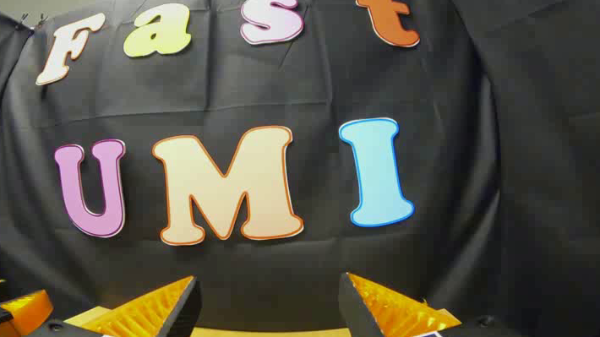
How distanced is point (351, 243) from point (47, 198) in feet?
2.824

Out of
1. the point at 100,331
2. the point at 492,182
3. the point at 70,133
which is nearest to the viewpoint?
the point at 100,331

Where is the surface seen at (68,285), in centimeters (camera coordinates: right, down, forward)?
(-69.7, 42.7, 52.6)

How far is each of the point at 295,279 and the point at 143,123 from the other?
610mm

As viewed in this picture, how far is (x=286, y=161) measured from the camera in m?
0.676

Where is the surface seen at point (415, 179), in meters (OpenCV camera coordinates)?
(0.307, 0.035, 0.672)

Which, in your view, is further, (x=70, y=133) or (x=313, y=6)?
(x=313, y=6)

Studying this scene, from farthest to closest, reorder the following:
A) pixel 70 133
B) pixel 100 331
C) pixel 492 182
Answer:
pixel 492 182 > pixel 70 133 > pixel 100 331

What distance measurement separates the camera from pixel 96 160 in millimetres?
563

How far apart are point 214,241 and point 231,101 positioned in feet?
1.375

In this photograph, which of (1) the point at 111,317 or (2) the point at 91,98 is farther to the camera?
(2) the point at 91,98

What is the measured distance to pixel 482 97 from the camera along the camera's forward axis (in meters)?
0.696

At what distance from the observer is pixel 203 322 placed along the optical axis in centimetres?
63.6

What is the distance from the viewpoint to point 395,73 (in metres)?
0.706

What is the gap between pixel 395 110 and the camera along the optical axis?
694 mm

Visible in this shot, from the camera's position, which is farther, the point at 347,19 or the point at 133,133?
the point at 347,19

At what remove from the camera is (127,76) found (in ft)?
1.920

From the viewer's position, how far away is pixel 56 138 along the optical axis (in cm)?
51.8

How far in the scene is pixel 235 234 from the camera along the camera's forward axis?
2.146 ft

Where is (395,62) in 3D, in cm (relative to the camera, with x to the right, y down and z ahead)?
(28.9, -35.1, 71.0)

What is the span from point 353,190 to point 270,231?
24.0 cm

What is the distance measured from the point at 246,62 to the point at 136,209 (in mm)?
553

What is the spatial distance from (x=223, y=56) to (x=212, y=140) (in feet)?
0.928
